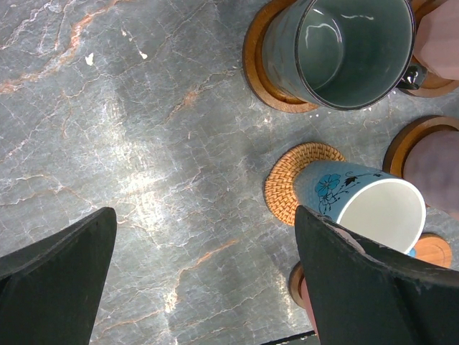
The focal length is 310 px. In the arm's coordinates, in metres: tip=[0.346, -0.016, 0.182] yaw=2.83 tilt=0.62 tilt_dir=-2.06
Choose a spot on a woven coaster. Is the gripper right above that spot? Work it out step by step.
Woven coaster: pixel (307, 152)
Where the gripper would land: (182, 145)
Error right in the image ≈ 0.133 m
Error up in the image ≈ -0.011 m
Image right, in the arm's axes = (cos(yaw), sin(yaw)) = (cos(2.83), sin(2.83)) = (-0.952, 0.307)
Image up, in the arm's axes = (-sin(yaw), cos(yaw)) = (-0.307, -0.952)
Move = error right × image right + error up × image up = 0.133 × (-0.952, 0.307) + (-0.011) × (-0.307, -0.952) = (-0.123, 0.051) m
Goal = tip + move = (0.346, -0.016) + (-0.123, 0.051) = (0.223, 0.035) m
Length of the move = √((-0.123)² + 0.051²) = 0.133 m
Lined up (within 0.02 m)? 0.133 ≥ 0.02, so no
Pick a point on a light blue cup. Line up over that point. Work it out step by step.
Light blue cup: pixel (371, 201)
Where the gripper would land: (182, 145)
Error right in the image ≈ 0.158 m
Error up in the image ≈ -0.038 m
Image right, in the arm's axes = (cos(yaw), sin(yaw)) = (cos(2.83), sin(2.83)) = (-0.952, 0.307)
Image up, in the arm's axes = (-sin(yaw), cos(yaw)) = (-0.307, -0.952)
Move = error right × image right + error up × image up = 0.158 × (-0.952, 0.307) + (-0.038) × (-0.307, -0.952) = (-0.139, 0.085) m
Goal = tip + move = (0.346, -0.016) + (-0.139, 0.085) = (0.207, 0.069) m
Length of the move = √((-0.139)² + 0.085²) = 0.163 m
Already lined up (within 0.02 m)? 0.163 ≥ 0.02, so no
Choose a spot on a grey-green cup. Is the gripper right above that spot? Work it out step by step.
Grey-green cup: pixel (338, 42)
Where the gripper would land: (182, 145)
Error right in the image ≈ 0.147 m
Error up in the image ≈ 0.098 m
Image right, in the arm's axes = (cos(yaw), sin(yaw)) = (cos(2.83), sin(2.83)) = (-0.952, 0.307)
Image up, in the arm's axes = (-sin(yaw), cos(yaw)) = (-0.307, -0.952)
Move = error right × image right + error up × image up = 0.147 × (-0.952, 0.307) + 0.098 × (-0.307, -0.952) = (-0.170, -0.048) m
Goal = tip + move = (0.346, -0.016) + (-0.170, -0.048) = (0.176, -0.064) m
Length of the move = √((-0.170)² + (-0.048)²) = 0.177 m
Lined up (within 0.02 m)? 0.177 ≥ 0.02, so no
